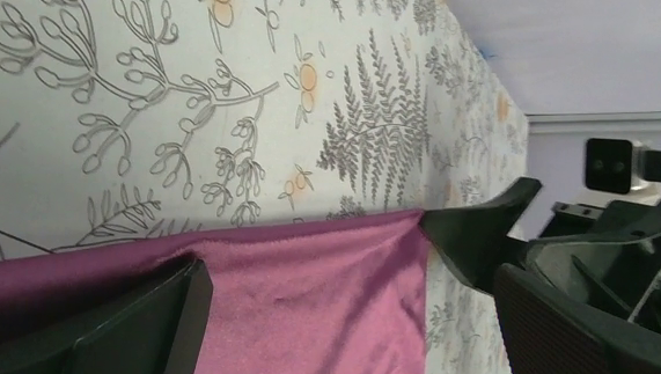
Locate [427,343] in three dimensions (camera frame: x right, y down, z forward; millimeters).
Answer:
(74, 119, 370)

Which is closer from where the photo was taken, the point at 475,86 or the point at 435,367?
the point at 435,367

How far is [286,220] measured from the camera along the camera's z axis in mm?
199

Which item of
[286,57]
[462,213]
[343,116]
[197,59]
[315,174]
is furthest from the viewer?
[462,213]

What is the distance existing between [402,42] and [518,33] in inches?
7.85

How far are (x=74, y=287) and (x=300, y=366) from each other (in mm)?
117

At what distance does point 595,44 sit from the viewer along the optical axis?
466 mm

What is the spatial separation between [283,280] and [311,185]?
44mm

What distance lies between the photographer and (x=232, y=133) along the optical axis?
17.0cm

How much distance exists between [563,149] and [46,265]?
861mm

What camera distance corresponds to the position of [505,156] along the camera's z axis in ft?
2.054

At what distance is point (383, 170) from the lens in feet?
0.934

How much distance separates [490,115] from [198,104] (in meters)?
0.443

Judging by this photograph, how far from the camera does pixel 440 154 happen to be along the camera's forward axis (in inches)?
15.03

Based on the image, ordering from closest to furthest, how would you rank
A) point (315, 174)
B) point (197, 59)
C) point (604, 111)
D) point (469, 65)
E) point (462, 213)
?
point (197, 59) → point (315, 174) → point (462, 213) → point (469, 65) → point (604, 111)

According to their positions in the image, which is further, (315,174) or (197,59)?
(315,174)

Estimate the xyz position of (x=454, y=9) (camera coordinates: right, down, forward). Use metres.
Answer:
(0.100, -0.142, 0.400)

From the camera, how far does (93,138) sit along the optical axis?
0.125 meters

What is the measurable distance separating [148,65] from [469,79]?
36.5 cm

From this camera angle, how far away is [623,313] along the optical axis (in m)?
0.270

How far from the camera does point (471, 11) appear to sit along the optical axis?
1.324ft

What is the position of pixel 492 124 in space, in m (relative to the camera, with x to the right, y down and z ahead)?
(0.182, -0.070, 0.550)

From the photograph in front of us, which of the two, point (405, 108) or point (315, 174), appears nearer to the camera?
point (315, 174)
